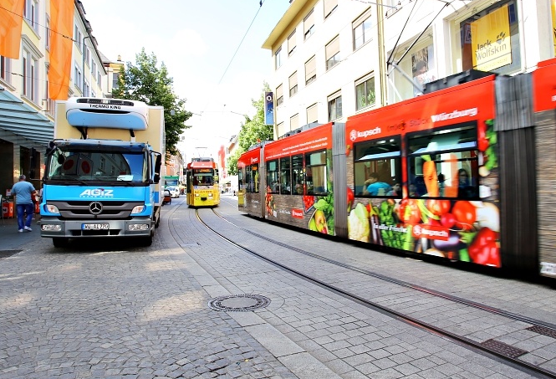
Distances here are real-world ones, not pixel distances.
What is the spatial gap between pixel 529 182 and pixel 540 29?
7978 mm

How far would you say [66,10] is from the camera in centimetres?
1860

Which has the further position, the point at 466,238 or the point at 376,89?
the point at 376,89

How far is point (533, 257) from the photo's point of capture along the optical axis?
537 centimetres

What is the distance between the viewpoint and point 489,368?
10.4 feet

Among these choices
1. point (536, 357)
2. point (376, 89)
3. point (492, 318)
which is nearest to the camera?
point (536, 357)

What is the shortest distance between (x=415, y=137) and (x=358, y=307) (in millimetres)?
3749

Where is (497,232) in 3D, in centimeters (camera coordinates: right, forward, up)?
(316, 586, -61)

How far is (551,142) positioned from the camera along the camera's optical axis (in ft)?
16.6

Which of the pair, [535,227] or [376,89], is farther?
[376,89]

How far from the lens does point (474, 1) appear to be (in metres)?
12.7

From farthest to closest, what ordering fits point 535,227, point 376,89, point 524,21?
point 376,89
point 524,21
point 535,227

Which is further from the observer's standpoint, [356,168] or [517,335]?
[356,168]

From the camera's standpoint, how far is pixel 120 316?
4.70 m

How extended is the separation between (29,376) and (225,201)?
40.5 metres

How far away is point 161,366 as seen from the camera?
334 cm

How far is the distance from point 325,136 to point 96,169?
215 inches

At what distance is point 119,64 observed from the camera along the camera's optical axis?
50060 mm

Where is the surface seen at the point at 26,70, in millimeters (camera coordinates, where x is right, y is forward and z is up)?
(-12744, 21551, 6064)

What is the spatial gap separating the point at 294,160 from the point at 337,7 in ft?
44.3

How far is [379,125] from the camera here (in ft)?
27.5

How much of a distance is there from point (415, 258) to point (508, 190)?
2662 millimetres

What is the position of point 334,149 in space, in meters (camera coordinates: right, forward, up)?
(1.40, 10.20, 1.00)
